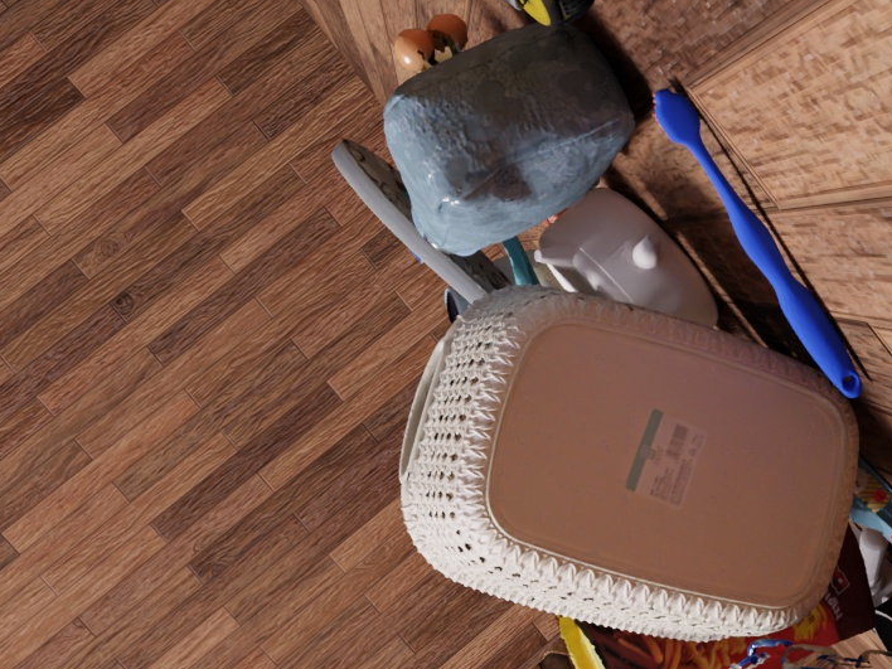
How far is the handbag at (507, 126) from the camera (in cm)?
60.1
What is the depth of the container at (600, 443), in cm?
63.8
